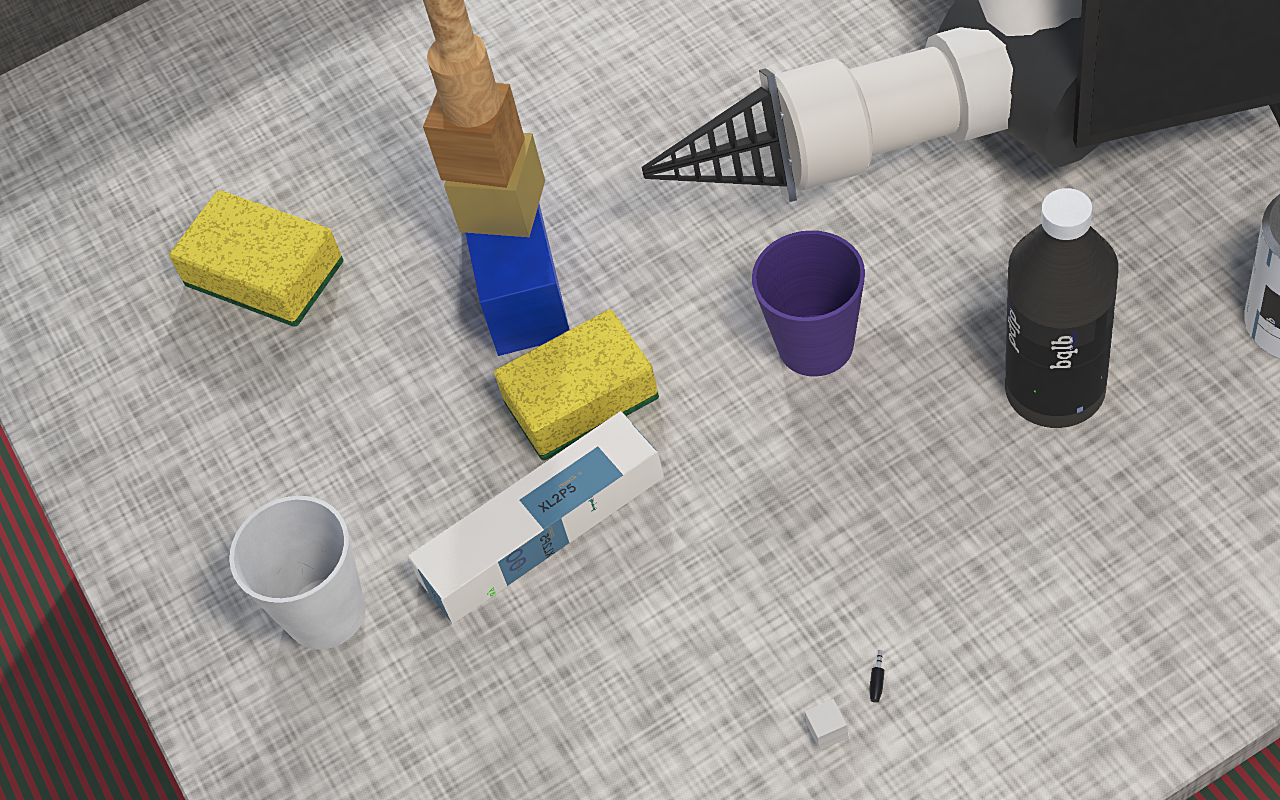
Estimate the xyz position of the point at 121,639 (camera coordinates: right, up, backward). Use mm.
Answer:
(-355, -164, -1374)

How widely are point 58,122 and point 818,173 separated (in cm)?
66.7

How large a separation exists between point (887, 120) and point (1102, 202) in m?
0.193

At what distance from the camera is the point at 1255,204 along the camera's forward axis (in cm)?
144.8

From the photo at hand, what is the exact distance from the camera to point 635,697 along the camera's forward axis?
1298 millimetres

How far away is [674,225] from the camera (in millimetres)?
1509

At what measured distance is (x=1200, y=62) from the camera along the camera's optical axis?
135.5cm

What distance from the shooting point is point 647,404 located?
1.421m

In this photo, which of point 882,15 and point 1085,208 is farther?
point 882,15

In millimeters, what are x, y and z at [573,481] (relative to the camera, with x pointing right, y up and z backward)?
(-45, -55, -1353)

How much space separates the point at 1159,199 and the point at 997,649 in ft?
1.263

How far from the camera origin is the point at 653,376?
1.401 metres

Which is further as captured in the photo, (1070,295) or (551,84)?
(551,84)

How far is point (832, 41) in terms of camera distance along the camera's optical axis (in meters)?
1.591

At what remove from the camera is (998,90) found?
4.558 feet

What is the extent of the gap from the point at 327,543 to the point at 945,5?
0.661m

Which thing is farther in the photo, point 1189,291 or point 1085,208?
point 1189,291
